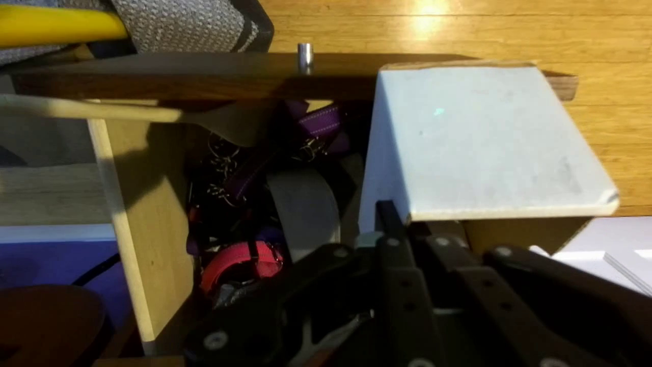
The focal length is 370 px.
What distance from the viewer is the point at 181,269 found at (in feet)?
1.353

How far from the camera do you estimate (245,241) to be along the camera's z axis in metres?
0.429

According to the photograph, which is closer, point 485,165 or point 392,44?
point 485,165

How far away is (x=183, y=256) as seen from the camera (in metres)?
0.420

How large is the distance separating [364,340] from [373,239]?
5.8 centimetres

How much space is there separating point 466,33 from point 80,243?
4.743 feet

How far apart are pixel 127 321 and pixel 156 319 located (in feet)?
0.169

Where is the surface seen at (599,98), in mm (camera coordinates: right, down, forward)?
(838, -267, 1154)

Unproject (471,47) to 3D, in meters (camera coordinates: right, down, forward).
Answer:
(0.423, -0.406, 1.104)

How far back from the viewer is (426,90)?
17.3 centimetres

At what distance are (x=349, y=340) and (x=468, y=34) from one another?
1.178 meters

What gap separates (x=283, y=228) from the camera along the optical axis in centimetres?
40.3

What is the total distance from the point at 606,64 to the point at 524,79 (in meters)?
1.226

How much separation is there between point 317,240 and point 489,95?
0.269m

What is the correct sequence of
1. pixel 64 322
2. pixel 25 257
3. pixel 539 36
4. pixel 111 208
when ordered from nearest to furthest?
pixel 111 208, pixel 64 322, pixel 539 36, pixel 25 257

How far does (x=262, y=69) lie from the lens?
10.41 inches

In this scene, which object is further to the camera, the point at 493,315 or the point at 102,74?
the point at 102,74

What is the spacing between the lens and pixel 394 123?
0.527 feet

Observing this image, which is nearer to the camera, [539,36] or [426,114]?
[426,114]

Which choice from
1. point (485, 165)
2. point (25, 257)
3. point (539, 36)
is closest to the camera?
point (485, 165)

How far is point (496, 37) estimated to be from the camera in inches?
42.75

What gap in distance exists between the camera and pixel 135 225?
1.007ft

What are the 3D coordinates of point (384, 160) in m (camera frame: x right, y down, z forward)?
(0.026, -0.012, 0.174)
